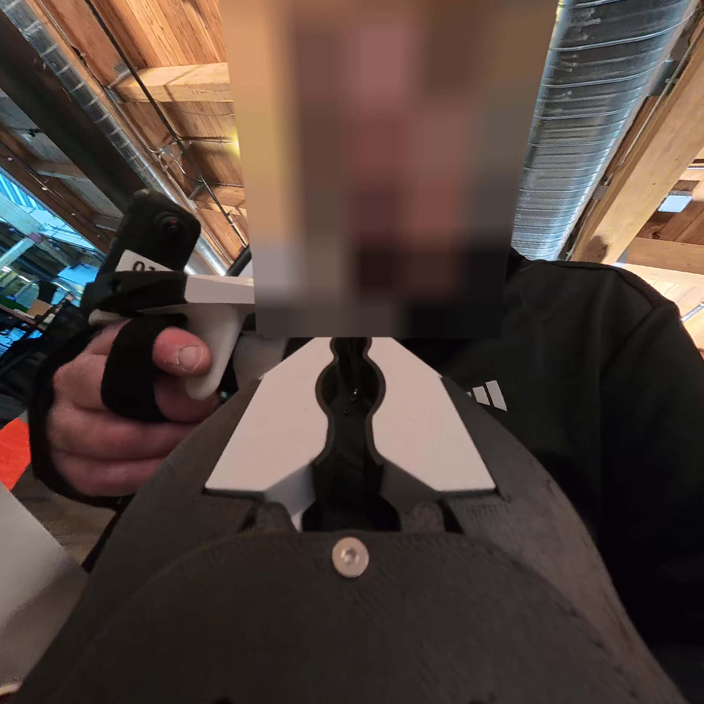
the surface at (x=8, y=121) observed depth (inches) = 178
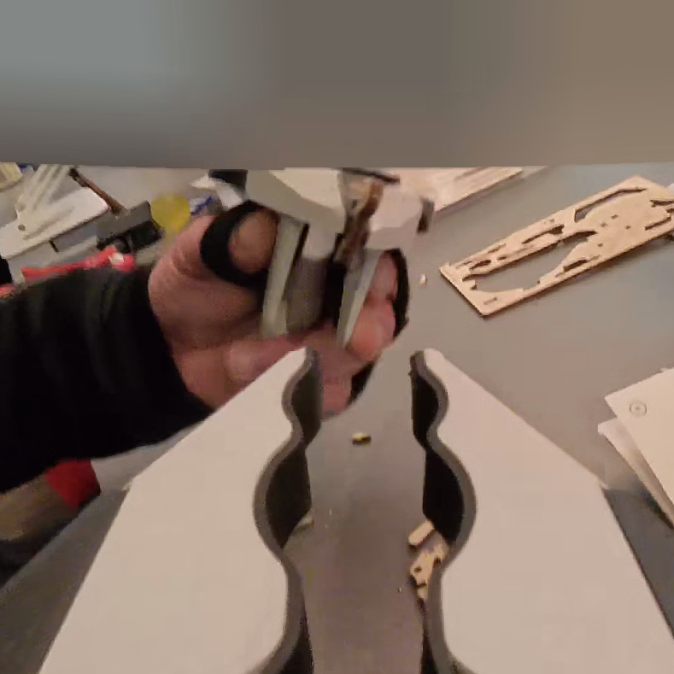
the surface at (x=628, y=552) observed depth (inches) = 3
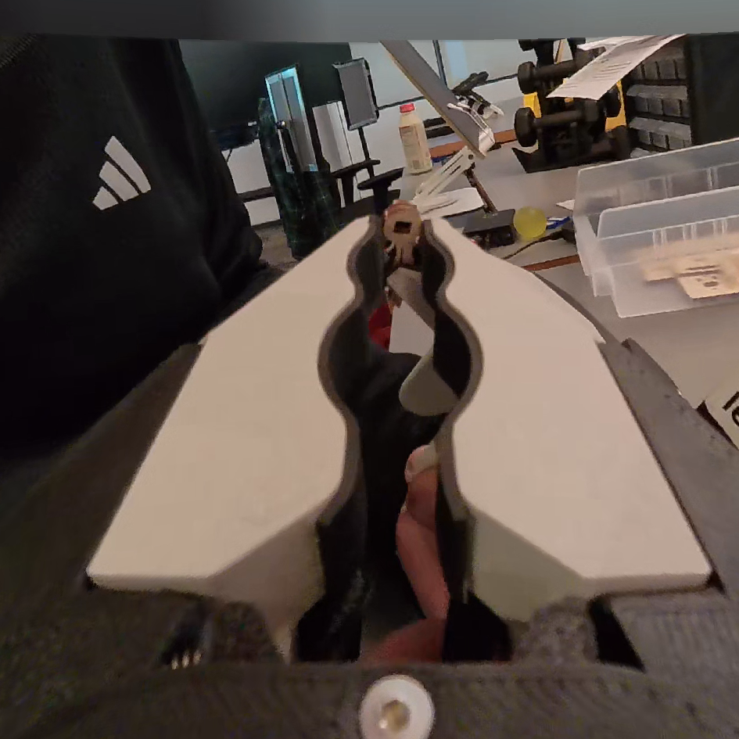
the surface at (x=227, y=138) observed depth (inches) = 149
